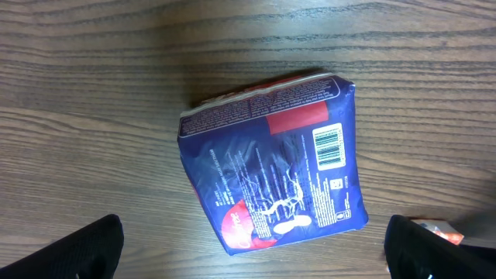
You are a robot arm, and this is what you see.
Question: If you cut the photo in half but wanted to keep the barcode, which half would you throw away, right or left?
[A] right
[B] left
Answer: B

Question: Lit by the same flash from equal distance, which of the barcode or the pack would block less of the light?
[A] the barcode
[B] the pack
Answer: A

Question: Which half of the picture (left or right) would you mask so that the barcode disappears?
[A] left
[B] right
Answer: B

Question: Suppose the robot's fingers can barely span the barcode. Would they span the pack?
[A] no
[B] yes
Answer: A

